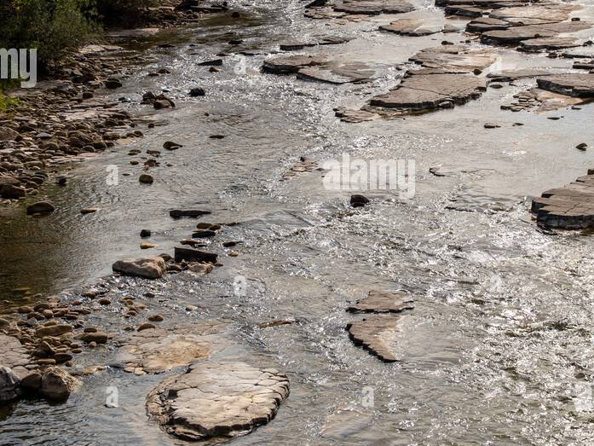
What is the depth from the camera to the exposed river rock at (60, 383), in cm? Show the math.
Edge pixels: (40, 384), (76, 384)
Real size across the view ≈ 26.4 cm
Size in pixels = 76 - 40 = 36 px
Focal length ≈ 1090 px
Depth = focal length · real size / size in pixels = 1090 · 26.4 / 36 = 799.3 cm
